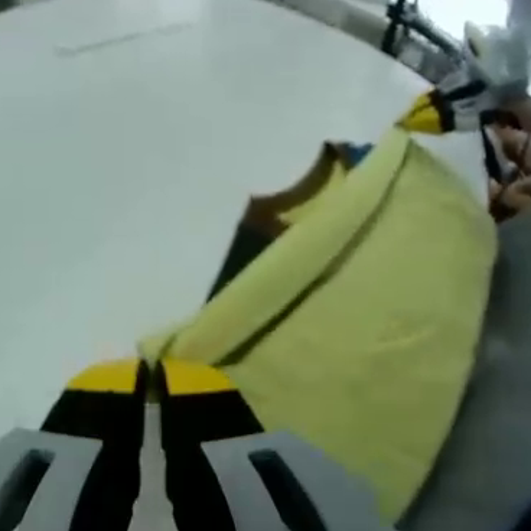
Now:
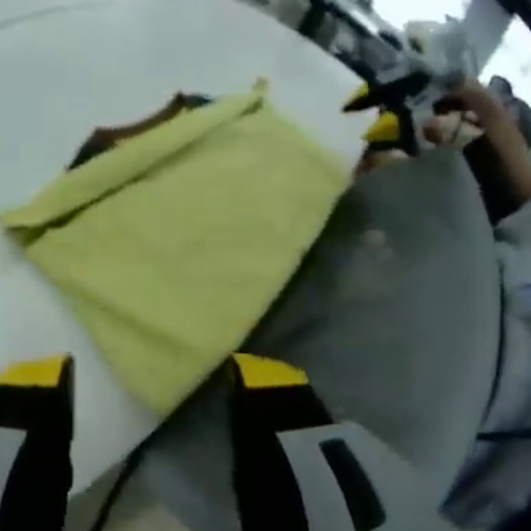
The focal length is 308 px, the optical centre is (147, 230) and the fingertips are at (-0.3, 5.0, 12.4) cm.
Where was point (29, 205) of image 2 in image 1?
[197, 338]
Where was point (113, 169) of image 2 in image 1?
[295, 270]
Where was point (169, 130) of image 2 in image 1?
[346, 199]
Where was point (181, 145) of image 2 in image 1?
[363, 219]
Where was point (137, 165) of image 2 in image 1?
[322, 259]
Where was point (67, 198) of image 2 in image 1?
[244, 322]
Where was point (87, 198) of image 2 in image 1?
[267, 317]
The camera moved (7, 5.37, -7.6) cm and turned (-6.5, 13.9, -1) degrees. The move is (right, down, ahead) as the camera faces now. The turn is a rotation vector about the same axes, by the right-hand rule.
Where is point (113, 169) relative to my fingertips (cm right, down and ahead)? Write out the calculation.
In image 1: (295, 270)
Lens distortion: too large to triangulate
Depth ≈ 24.9 cm
Right of the camera = (x − centre x) × depth ÷ focal length = (113 − 147) × 24.9 ÷ 308 = -2.7 cm
Down from the camera = (y − centre y) × depth ÷ focal length = (169 − 230) × 24.9 ÷ 308 = -4.9 cm
Offset = (right, down, depth) − fingertips = (-2.7, -4.9, 24.9) − (-0.3, 5.0, 12.4) = (-2.4, -9.9, 12.5) cm
Between the fingers? no
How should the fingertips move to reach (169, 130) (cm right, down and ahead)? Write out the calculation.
In image 1: (346, 199)
Lens distortion: too large to triangulate
Depth ≈ 29.0 cm
Right of the camera ≈ 2.2 cm
Down from the camera ≈ -9.8 cm
Offset = (right, down, depth) − fingertips = (2.2, -9.8, 29.0) − (-0.3, 5.0, 12.4) = (2.5, -14.8, 16.6) cm
Between the fingers? no
